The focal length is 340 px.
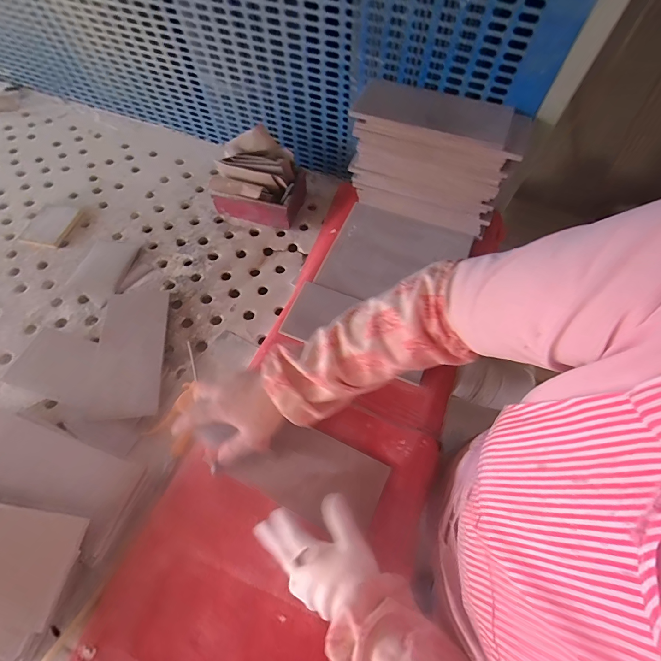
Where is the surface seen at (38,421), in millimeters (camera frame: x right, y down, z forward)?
(-497, 156, 575)

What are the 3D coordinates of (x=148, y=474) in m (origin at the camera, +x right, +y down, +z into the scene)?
(-0.283, 0.223, 0.526)

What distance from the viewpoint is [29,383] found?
61.7 centimetres

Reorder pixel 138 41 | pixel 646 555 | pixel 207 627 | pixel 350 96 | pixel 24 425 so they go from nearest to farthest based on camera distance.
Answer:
pixel 646 555, pixel 207 627, pixel 24 425, pixel 350 96, pixel 138 41

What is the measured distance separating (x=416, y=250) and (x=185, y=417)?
20.83 inches

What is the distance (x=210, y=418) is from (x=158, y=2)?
2.767 feet

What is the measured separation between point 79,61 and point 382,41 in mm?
844

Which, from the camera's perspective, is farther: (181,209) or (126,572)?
(181,209)

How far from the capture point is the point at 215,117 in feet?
2.88

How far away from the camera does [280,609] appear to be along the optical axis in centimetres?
45.5

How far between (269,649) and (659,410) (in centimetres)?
51.5

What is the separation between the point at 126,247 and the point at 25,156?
1.579ft

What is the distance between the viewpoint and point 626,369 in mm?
194

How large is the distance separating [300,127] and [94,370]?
695mm

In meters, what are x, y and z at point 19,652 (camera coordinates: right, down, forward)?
(-0.376, 0.390, 0.409)

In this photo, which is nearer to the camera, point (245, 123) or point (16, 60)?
point (245, 123)

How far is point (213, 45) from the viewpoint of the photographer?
0.72 meters

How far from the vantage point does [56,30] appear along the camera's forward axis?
852 mm

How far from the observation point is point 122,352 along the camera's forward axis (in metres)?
0.66

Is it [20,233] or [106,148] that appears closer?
[20,233]

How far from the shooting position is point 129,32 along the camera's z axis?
0.77m

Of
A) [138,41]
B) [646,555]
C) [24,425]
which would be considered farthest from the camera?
[138,41]

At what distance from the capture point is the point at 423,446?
0.55 m
